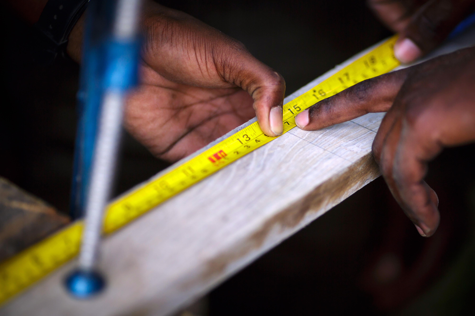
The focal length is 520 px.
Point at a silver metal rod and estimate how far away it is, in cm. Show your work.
Pixel: (100, 177)
Opposite edges: (85, 269), (115, 93)
Apparent size = √((115 − 85)² + (269 − 93)²) = 179 px
Real size ≈ 11.5 cm
Distance = focal length × real size / apparent size = 520 × 11.5 / 179 = 33.4 cm
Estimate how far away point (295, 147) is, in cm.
48.1
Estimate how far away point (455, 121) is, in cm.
42.8
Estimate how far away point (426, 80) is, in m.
0.449
